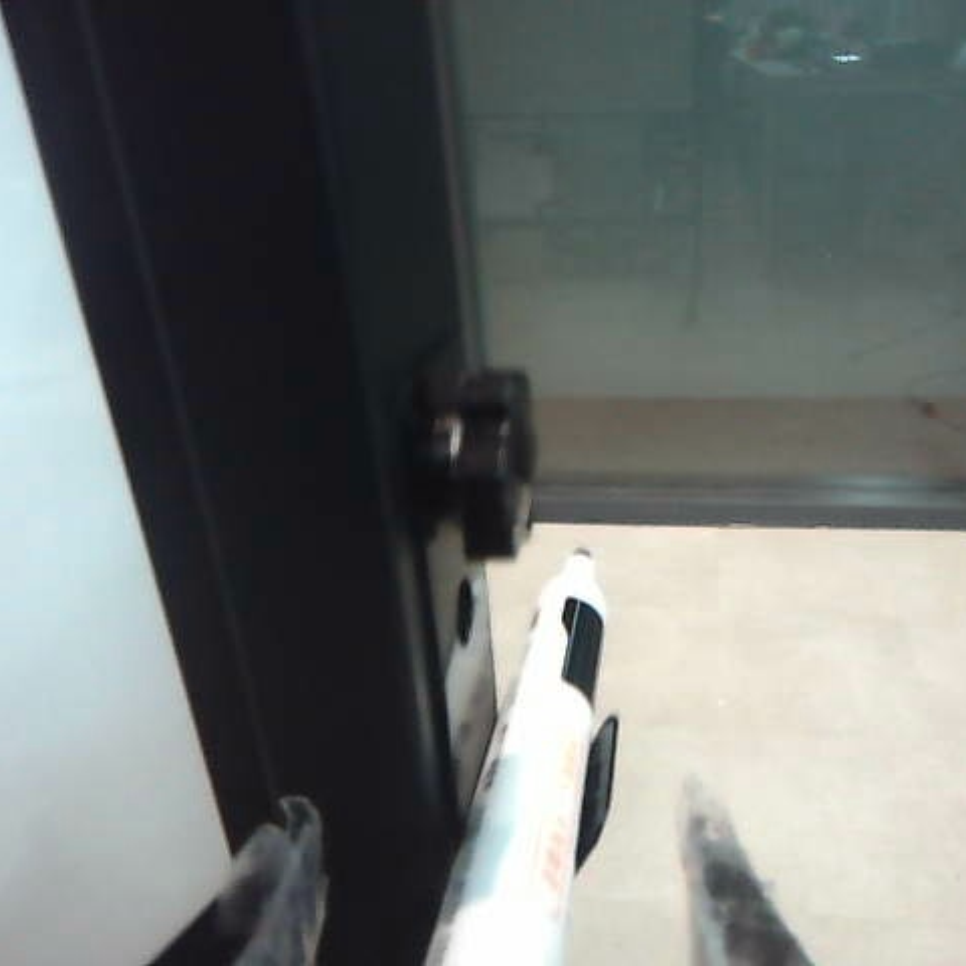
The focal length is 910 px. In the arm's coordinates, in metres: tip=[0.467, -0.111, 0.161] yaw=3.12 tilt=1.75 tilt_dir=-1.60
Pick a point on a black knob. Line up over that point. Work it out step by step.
Black knob: pixel (477, 457)
Where the gripper would land: (507, 947)
Error right in the image ~ -0.002 m
Error up in the image ~ 0.019 m
Image right, in the arm's axes = (cos(yaw), sin(yaw)) = (cos(3.12), sin(3.12)) = (-1.000, 0.022)
Image up, in the arm's axes = (-sin(yaw), cos(yaw)) = (-0.022, -1.000)
Move = error right * image right + error up * image up = -0.002 * (-1.000, 0.022) + 0.019 * (-0.022, -1.000) = (0.002, -0.019) m
Target = tip + move = (0.467, -0.111) + (0.002, -0.019) = (0.469, -0.130) m
Length of the move = sqrt(0.002**2 + (-0.019)**2) = 0.019 m
Lined up to begin with (within 0.02 m)? 0.019 < 0.02, so yes
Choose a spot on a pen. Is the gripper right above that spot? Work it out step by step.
Pen: pixel (532, 797)
Where the gripper would land: (507, 947)
Error right in the image ~ 0.001 m
Error up in the image ~ 0.021 m
Image right, in the arm's axes = (cos(yaw), sin(yaw)) = (cos(3.12), sin(3.12)) = (-1.000, 0.022)
Image up, in the arm's axes = (-sin(yaw), cos(yaw)) = (-0.022, -1.000)
Move = error right * image right + error up * image up = 0.001 * (-1.000, 0.022) + 0.021 * (-0.022, -1.000) = (-0.001, -0.021) m
Target = tip + move = (0.467, -0.111) + (-0.001, -0.021) = (0.466, -0.132) m
Length of the move = sqrt((-0.001)**2 + (-0.021)**2) = 0.021 m
Lined up (within 0.02 m)? 0.021 >= 0.02, so no
